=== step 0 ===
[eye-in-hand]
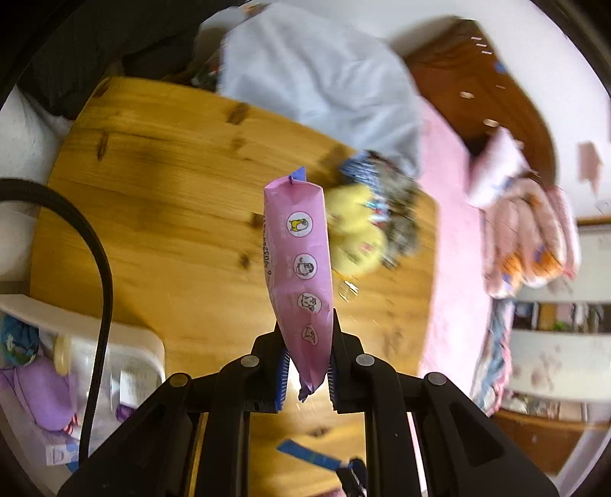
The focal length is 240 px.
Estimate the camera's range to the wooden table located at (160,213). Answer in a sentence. That's 9.2 inches.
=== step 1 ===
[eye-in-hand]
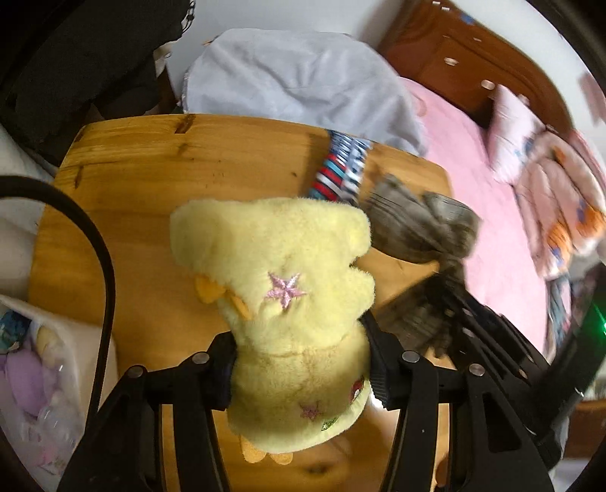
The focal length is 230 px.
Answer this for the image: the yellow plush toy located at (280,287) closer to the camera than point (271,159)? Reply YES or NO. YES
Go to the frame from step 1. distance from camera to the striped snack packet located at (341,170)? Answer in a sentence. I'd estimate 10.3 inches.
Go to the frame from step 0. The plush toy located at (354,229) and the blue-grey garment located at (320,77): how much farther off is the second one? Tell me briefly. Something like 5.0 inches.
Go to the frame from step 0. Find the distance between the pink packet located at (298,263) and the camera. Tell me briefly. About 3.3 inches.
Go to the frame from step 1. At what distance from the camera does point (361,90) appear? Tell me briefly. Around 16.0 inches.
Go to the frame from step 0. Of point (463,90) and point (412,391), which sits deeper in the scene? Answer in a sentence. It's point (463,90).
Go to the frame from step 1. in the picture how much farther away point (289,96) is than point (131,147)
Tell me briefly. Looks like 6.7 inches.
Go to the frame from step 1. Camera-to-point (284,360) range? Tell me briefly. Maybe 3.1 inches.
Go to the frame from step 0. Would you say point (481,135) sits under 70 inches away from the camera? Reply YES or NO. YES
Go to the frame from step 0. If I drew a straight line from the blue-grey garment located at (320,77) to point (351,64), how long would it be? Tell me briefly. Close to 4.7 inches.
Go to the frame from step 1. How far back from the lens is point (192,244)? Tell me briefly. 2.9 inches.
